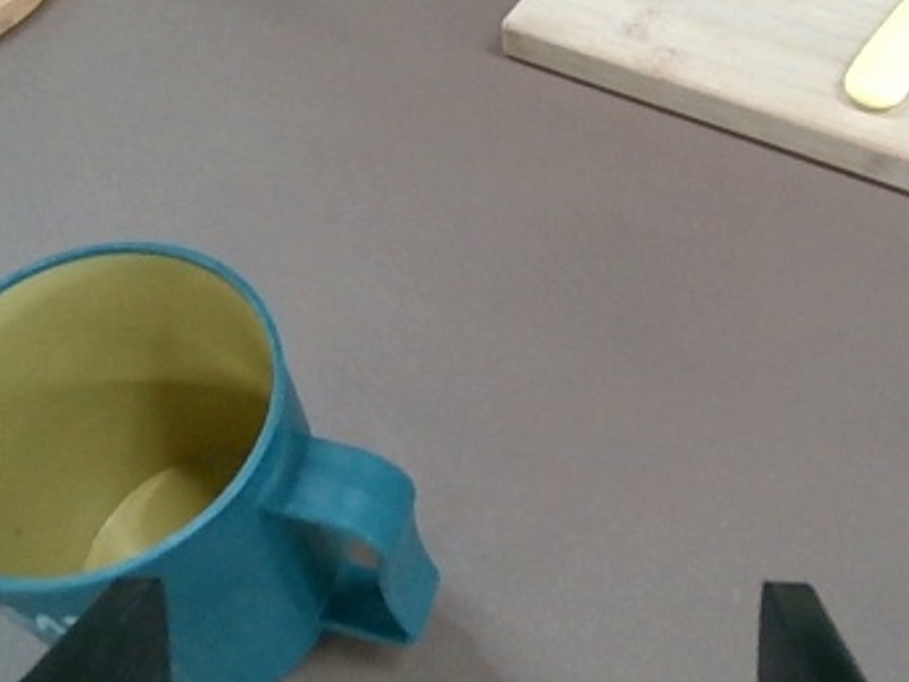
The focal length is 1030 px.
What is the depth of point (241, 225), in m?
0.367
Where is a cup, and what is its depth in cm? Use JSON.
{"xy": [109, 467], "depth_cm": 28.5}
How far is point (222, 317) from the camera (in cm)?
24.4
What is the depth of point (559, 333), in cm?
33.2
